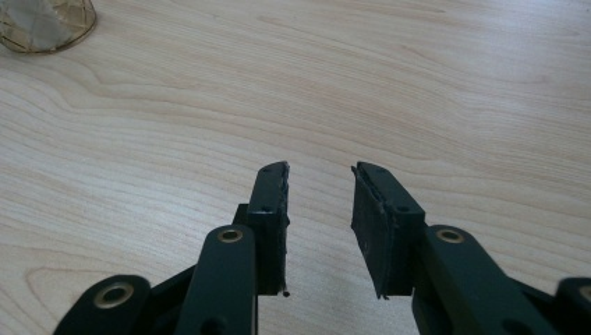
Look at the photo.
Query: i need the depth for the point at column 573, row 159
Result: Its depth is about 6.7 inches.
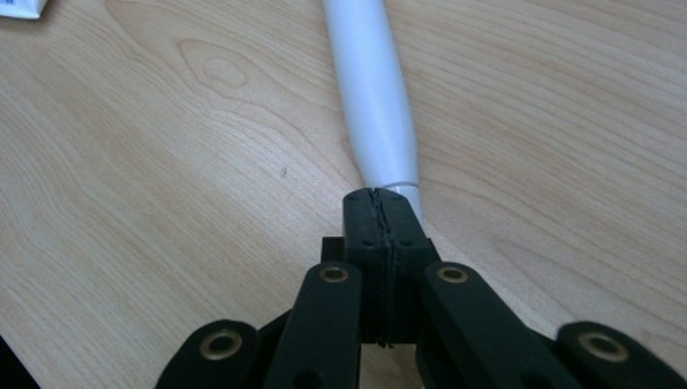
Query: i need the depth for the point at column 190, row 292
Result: Its depth is about 5.0 inches.
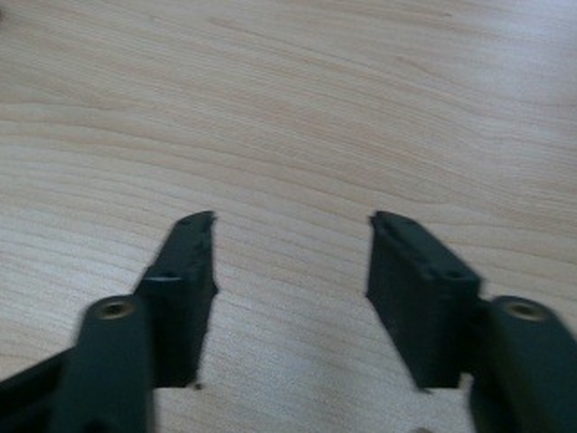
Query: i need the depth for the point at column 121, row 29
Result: Its depth is about 9.0 inches.
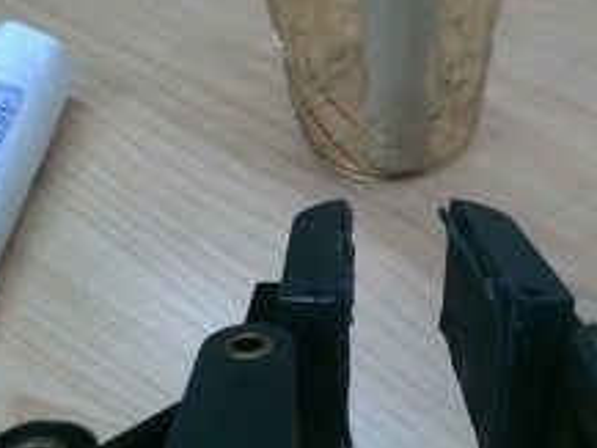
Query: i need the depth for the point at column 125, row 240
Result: Its depth is about 8.5 inches.
